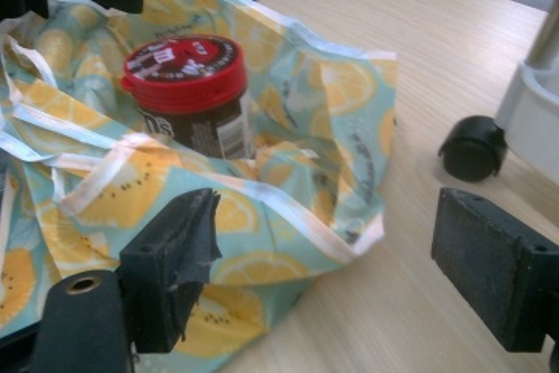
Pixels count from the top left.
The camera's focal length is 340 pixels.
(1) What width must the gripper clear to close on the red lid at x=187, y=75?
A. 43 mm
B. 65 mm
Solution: B
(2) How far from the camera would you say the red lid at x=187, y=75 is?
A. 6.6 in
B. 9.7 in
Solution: A
